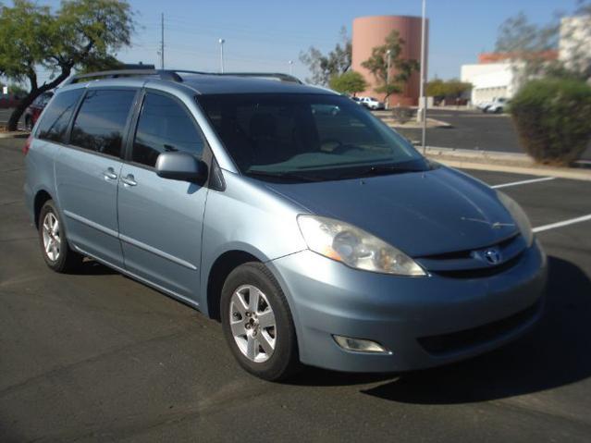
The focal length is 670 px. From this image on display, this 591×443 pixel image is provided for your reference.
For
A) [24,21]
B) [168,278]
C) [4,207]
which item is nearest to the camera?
[168,278]

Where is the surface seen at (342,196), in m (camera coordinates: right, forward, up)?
(0.28, 3.98, 0.15)

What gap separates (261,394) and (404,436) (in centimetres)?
90

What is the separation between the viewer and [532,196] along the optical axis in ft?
35.9

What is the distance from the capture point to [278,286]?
3.74 meters

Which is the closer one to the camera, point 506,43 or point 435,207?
point 435,207

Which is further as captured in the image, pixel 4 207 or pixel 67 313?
pixel 4 207

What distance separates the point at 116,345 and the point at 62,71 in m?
24.0

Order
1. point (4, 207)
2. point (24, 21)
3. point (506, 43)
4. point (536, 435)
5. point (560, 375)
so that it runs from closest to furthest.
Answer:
point (536, 435) < point (560, 375) < point (4, 207) < point (506, 43) < point (24, 21)

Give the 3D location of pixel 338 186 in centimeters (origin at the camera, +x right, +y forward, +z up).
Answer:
(27, 415, 22)

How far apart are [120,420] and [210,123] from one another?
2.02 meters

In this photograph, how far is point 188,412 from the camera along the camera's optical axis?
12.0ft

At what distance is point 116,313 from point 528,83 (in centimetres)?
1281

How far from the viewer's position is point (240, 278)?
13.1ft

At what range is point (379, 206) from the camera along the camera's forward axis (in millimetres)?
3890

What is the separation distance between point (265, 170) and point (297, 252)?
2.84 ft

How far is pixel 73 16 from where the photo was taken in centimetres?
2527

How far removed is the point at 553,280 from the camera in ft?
19.5

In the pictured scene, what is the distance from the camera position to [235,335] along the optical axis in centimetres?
413

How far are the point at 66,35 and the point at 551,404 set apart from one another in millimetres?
24999

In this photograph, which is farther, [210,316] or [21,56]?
[21,56]

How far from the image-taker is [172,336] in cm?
477

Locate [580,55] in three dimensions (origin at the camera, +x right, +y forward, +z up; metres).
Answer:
(7.65, 17.90, 4.47)
